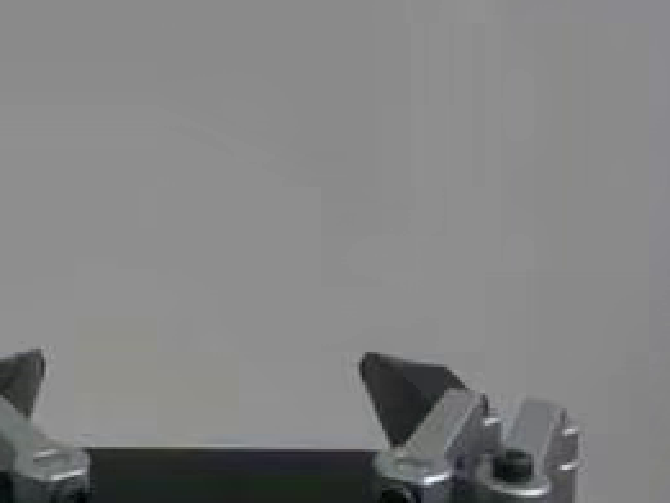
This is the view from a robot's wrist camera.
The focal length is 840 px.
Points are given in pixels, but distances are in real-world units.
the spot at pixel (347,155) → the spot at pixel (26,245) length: 23.4 centimetres.
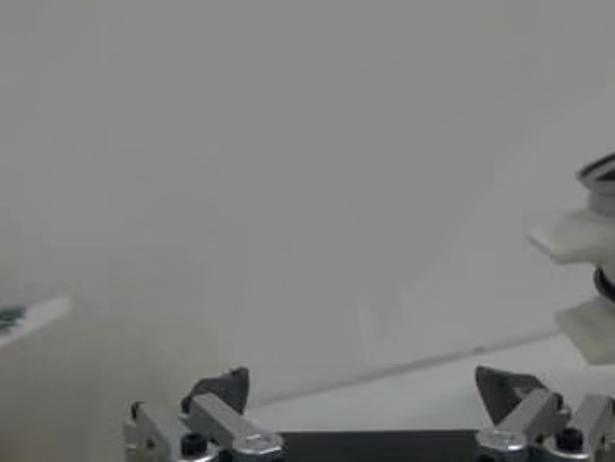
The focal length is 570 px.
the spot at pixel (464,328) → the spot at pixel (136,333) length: 42.2 centimetres.
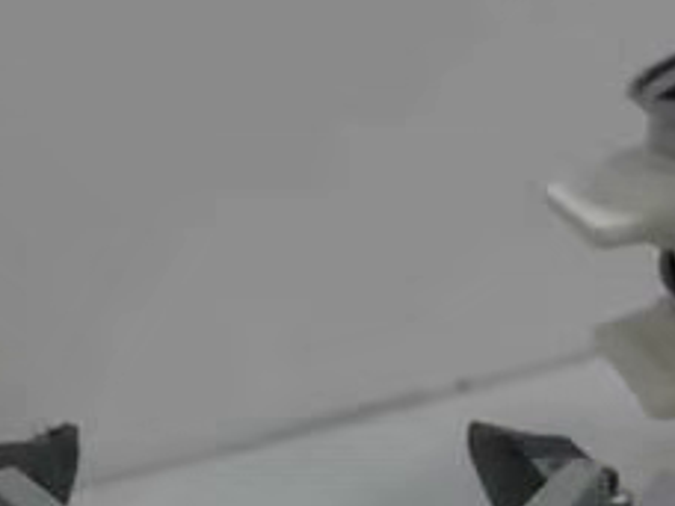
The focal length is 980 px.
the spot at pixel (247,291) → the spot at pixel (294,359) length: 6.2 centimetres.
